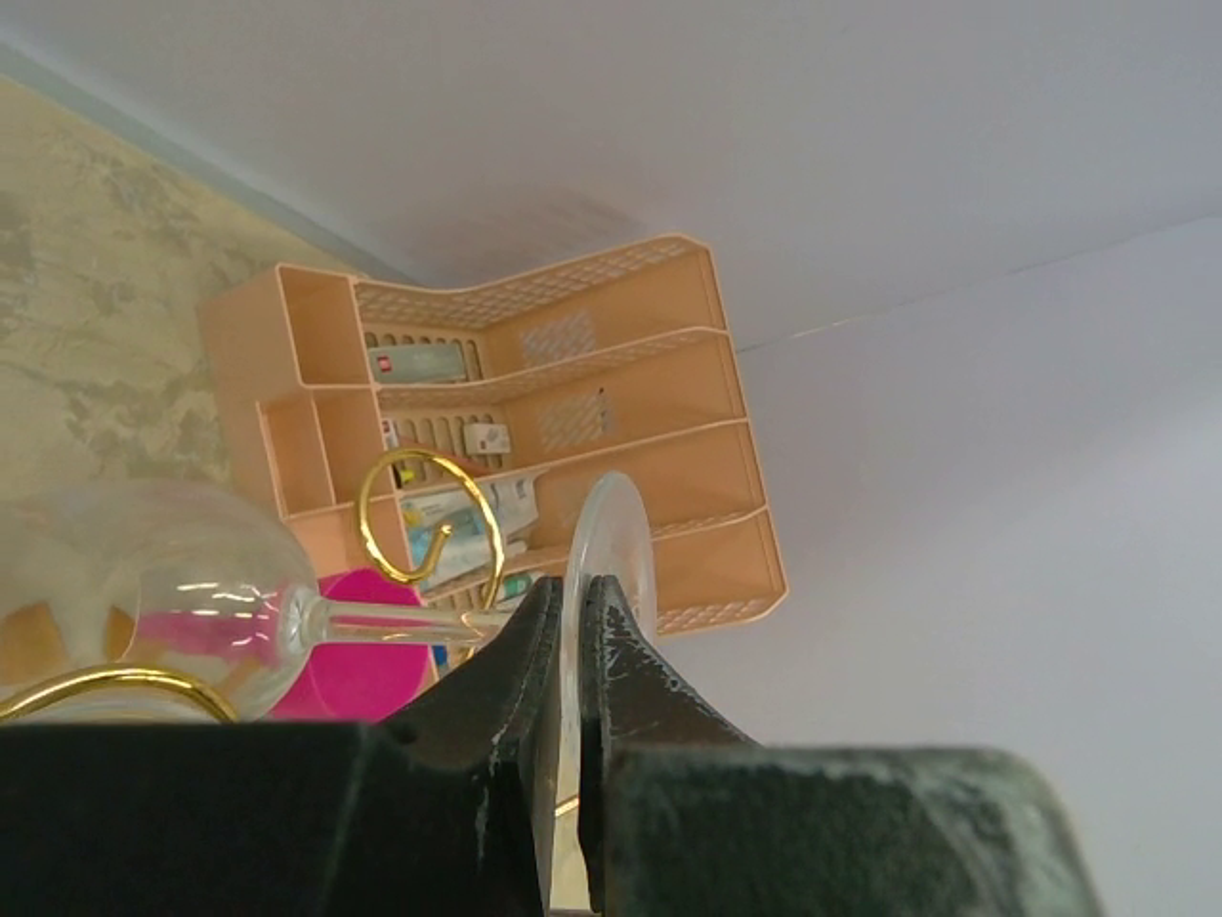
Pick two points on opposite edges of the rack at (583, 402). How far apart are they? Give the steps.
Actual size: about 41.8 cm
Edge pixels: (233, 468), (749, 428)
Size in the image = sqrt((749 - 233)^2 + (468 - 428)^2) = 518 px
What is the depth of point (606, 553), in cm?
14.8
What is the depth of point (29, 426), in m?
0.416
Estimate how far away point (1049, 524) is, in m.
0.773
